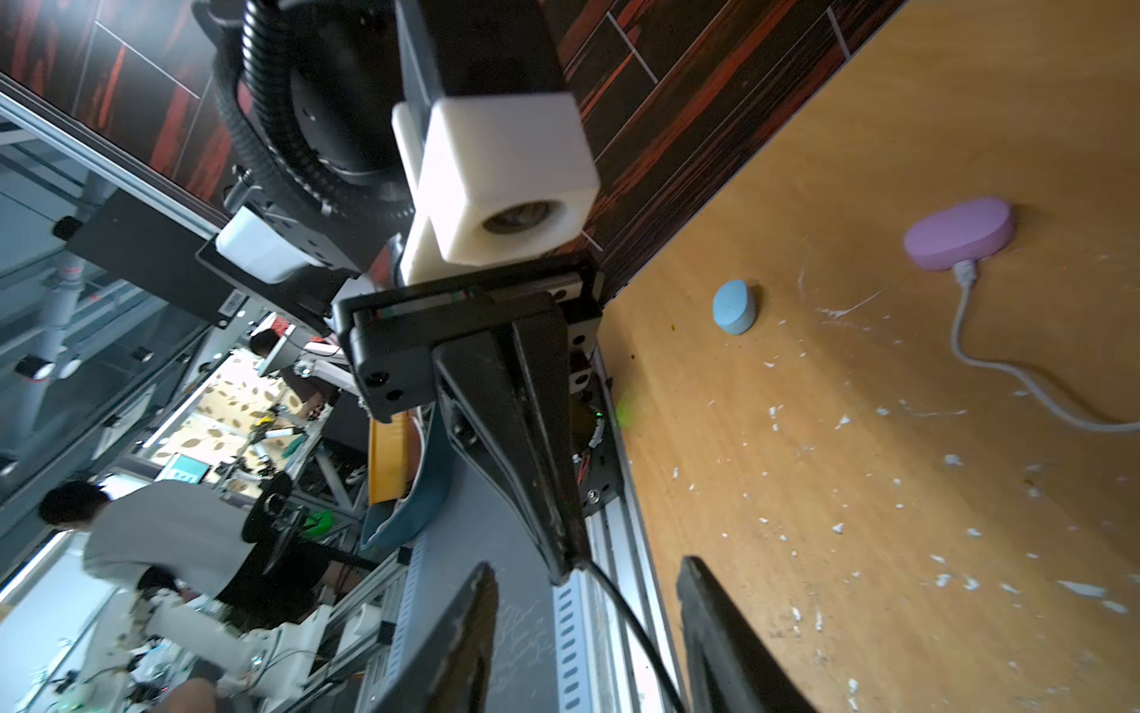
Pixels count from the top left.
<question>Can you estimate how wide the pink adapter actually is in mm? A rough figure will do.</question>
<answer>Something like 41 mm.</answer>
